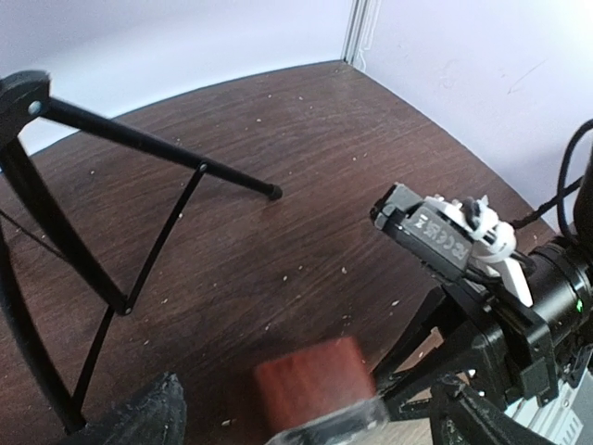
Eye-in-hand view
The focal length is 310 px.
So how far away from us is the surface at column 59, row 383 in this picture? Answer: roughly 113 millimetres
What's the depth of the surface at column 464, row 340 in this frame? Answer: roughly 137 millimetres
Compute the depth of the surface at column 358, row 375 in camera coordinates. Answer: roughly 93 millimetres
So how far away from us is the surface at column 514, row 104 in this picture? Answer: roughly 475 millimetres
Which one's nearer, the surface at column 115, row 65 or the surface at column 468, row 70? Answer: the surface at column 115, row 65
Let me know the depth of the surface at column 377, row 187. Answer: roughly 435 millimetres
